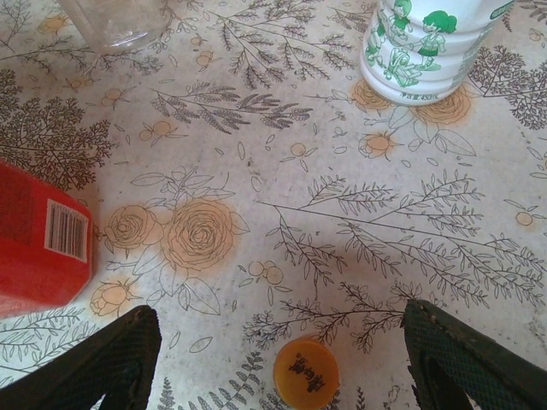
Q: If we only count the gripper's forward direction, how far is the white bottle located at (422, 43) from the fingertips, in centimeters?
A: 11.4 centimeters
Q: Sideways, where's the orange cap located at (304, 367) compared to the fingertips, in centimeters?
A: right 1.1 centimeters
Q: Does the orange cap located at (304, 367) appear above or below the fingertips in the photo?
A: below
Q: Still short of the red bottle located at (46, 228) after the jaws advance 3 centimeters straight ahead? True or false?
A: true
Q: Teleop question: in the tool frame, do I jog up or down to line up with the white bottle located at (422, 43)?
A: up
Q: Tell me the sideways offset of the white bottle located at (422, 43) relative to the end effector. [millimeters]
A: right 72 millimeters
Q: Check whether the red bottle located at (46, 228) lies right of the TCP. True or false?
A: false
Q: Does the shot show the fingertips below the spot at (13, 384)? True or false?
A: false
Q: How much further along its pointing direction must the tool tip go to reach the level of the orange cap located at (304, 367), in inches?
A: 1.1 inches
